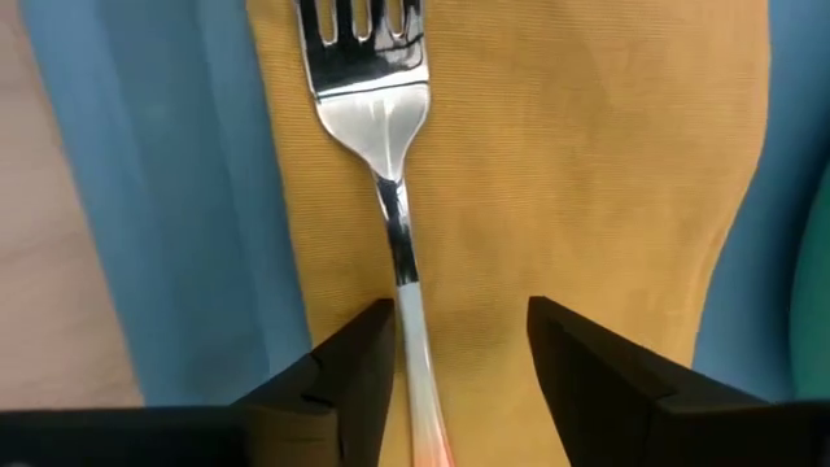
(1) Based on the wrist camera, what up or down move of the end effector aligns it with the fork at column 385, row 156? No need to be exact.
Solution: Up: 4 cm
(2) What's the camera depth reading for the fork at column 385, row 156? No need to be exact.
Solution: Roughly 10 cm
(3) Is the fork at column 385, row 156 left or right of the gripper, and by how much? No need to be exact.
Solution: Left: 2 cm
